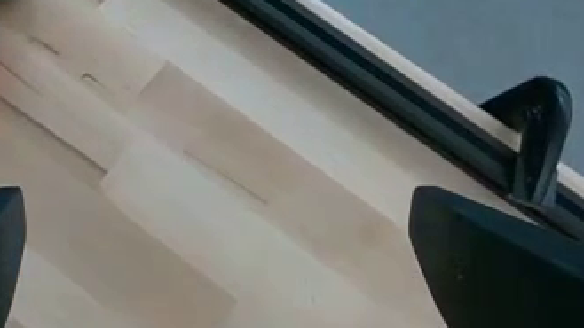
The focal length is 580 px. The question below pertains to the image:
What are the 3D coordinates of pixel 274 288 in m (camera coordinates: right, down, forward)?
(-0.011, 0.066, 0.320)

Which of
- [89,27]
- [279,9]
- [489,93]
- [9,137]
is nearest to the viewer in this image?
[9,137]

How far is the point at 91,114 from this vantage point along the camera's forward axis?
31.4 centimetres

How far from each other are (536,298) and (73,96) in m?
0.280

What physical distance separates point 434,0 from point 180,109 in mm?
1285

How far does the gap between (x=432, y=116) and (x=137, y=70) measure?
0.174 metres

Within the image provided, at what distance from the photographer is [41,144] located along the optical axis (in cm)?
30.2

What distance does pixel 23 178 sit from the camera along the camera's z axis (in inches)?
11.62

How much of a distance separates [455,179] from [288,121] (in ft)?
0.344

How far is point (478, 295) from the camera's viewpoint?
100 millimetres

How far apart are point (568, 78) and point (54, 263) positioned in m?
1.488

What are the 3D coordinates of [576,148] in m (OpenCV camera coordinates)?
(0.644, -0.043, 1.477)

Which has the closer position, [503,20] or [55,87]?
[55,87]

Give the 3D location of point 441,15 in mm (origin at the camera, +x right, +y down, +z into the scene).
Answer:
(359, -369, 1482)

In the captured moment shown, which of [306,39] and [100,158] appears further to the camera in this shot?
[306,39]

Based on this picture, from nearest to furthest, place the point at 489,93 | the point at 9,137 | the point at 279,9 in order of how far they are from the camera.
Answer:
the point at 9,137
the point at 279,9
the point at 489,93

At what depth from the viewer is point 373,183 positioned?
0.352m

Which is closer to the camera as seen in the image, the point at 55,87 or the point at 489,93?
the point at 55,87

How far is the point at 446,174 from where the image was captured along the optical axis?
0.367 m

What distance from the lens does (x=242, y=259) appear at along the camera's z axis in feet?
1.046

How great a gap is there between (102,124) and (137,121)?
0.067 ft

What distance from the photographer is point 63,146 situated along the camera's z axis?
0.306 meters

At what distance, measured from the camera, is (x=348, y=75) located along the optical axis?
1.149ft
